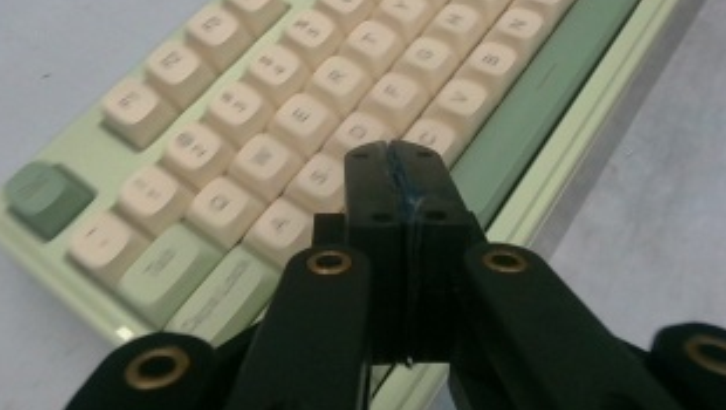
In this picture, how far from the camera is the spot at pixel (x=12, y=338)? Reply in plain English.

It's 16.5 centimetres away.

Tell me the distance between the camera and the spot at pixel (x=617, y=308). Reply in plain English.

About 15.5 centimetres from the camera.

Is the spot at pixel (x=478, y=202) nearer than 7 centimetres to the camera or not? (yes/no)

No.

Figure out whether the spot at pixel (x=425, y=226) or the spot at pixel (x=722, y=141) is nearer the camera. Reply in plain English.

The spot at pixel (x=425, y=226) is nearer the lens.

how far apart the spot at pixel (x=478, y=202) and the spot at pixel (x=12, y=338)
Reply in plain English.

Close to 15.6 centimetres.

